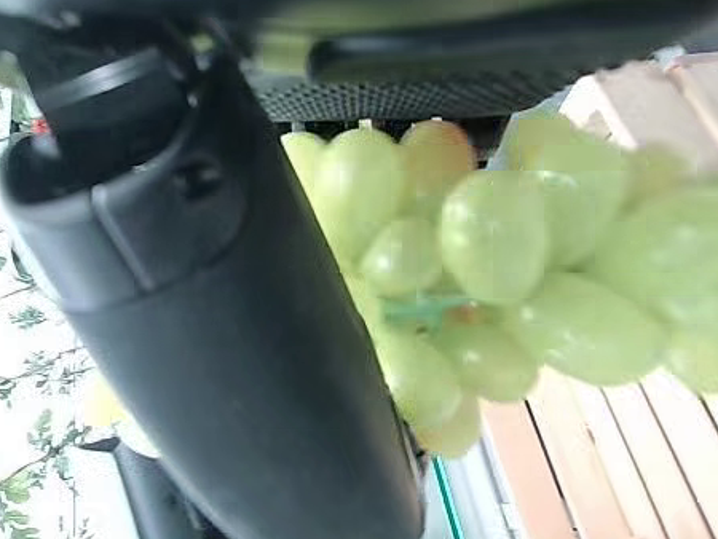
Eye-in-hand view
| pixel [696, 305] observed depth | 3.8in |
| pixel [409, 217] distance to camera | 3.8in |
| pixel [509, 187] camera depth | 3.6in |
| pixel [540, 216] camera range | 3.6in |
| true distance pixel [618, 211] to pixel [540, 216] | 0.6in |
